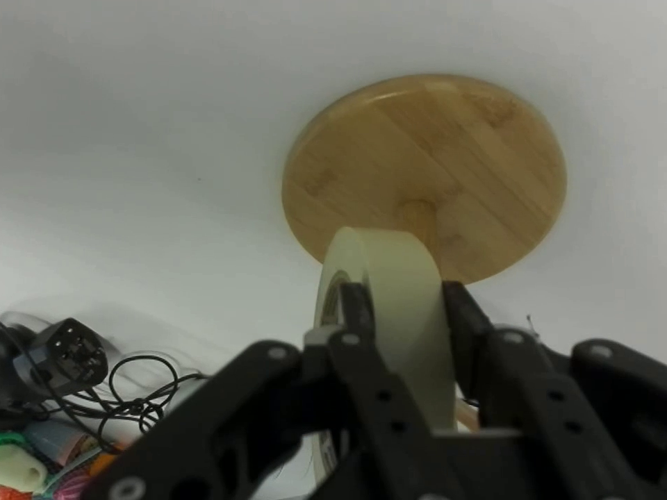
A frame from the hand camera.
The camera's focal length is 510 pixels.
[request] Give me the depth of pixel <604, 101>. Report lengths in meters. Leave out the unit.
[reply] 0.262
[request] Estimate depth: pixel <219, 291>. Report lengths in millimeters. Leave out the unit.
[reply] 409
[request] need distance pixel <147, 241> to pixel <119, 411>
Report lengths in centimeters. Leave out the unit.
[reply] 25.6
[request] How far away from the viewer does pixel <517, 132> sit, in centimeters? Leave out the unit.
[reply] 26.0
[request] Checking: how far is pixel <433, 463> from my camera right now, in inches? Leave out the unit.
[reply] 3.1
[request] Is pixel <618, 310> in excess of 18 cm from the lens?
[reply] yes
